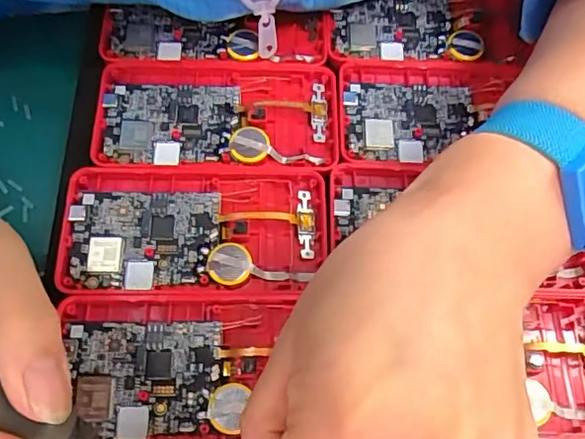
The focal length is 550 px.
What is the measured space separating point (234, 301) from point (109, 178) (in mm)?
86

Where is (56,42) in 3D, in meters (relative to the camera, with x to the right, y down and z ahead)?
(-0.136, -0.103, 0.319)

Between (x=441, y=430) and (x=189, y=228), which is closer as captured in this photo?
(x=441, y=430)

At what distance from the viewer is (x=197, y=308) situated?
0.802ft

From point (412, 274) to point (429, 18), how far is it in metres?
0.211

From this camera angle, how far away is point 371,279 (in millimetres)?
156

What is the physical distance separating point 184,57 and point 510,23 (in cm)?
18.6

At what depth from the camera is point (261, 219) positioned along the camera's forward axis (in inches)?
10.44

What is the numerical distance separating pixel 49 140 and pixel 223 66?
0.100 meters

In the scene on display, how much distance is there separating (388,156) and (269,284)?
0.090m

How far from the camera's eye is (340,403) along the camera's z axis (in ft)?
0.435

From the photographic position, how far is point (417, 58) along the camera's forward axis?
305mm

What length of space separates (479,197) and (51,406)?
13.8 cm

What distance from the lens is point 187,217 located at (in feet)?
0.851

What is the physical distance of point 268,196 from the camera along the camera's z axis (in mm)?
272

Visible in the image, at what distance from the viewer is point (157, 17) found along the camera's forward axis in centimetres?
30.6

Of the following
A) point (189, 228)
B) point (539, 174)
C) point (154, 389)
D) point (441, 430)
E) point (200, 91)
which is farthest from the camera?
point (200, 91)

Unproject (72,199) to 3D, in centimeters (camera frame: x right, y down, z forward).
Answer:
(-10.3, -1.0, 25.9)

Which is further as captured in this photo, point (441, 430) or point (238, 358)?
point (238, 358)

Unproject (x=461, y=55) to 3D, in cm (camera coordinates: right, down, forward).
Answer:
(9.4, -9.0, 30.7)

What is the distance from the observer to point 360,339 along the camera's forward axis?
0.142 m

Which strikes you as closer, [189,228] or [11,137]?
[189,228]

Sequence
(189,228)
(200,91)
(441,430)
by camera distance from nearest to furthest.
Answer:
(441,430), (189,228), (200,91)
